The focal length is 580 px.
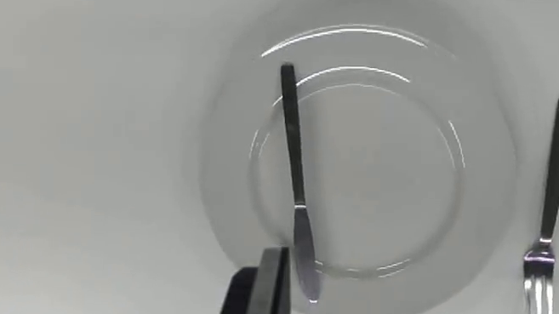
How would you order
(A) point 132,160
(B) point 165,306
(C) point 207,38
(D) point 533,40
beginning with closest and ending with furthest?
(D) point 533,40, (C) point 207,38, (A) point 132,160, (B) point 165,306

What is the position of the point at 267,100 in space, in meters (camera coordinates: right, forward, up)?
(-0.008, 0.464, 0.044)

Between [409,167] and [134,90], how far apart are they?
0.775ft

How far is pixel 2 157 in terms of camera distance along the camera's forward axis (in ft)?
1.784

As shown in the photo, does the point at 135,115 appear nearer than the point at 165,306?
Yes

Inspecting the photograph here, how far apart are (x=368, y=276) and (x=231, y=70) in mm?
209

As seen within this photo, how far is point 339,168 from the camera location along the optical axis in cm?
47.8

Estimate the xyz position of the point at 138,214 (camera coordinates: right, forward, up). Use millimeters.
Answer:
(-125, 533, -53)

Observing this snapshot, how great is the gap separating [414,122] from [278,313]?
35.4 centimetres

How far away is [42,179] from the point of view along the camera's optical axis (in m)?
0.543

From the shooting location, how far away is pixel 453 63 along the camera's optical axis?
0.425 metres

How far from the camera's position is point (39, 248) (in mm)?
564

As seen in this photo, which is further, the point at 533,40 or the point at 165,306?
the point at 165,306

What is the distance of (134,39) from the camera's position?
0.490m

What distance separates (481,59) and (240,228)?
9.35 inches

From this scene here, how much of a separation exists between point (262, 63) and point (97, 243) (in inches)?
9.39

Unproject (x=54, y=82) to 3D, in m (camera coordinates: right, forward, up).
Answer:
(-0.187, 0.514, 0.062)

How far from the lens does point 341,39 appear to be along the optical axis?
43.6 cm

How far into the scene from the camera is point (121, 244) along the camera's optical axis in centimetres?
54.5

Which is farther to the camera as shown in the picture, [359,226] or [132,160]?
[132,160]

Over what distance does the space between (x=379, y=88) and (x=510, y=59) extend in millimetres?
102

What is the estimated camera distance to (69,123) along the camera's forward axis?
52.2cm

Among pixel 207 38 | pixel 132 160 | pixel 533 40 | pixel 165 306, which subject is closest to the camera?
pixel 533 40
